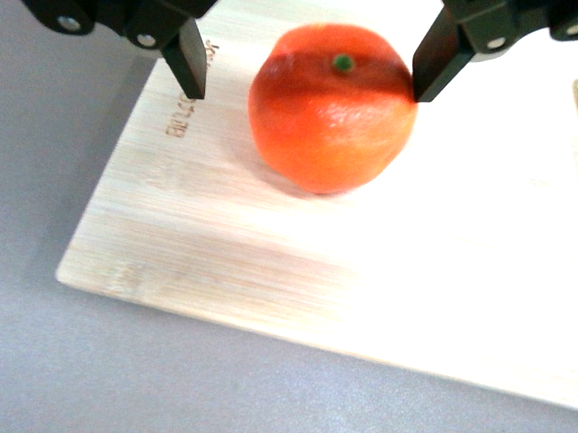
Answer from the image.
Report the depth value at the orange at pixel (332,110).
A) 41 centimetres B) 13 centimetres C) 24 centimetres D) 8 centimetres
B)
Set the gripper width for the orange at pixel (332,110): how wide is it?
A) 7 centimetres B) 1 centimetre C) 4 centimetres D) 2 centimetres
A)
